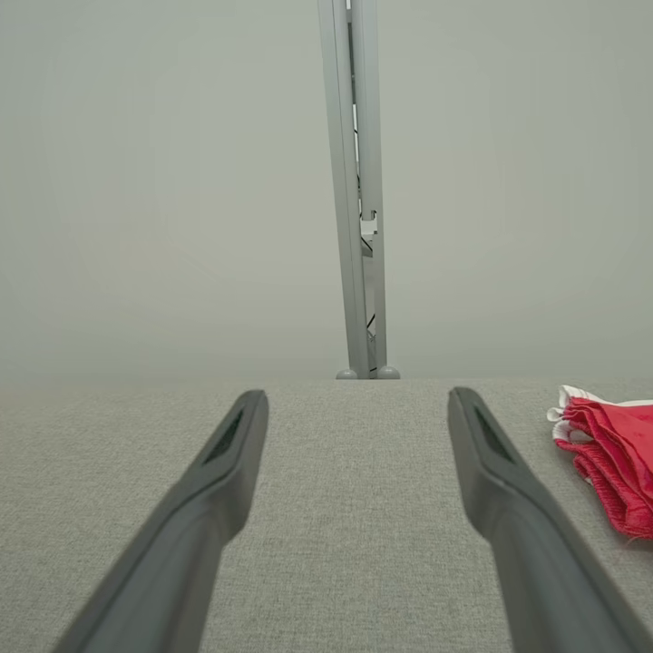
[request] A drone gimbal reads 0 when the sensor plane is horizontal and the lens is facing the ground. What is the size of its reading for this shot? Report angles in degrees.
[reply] 71°
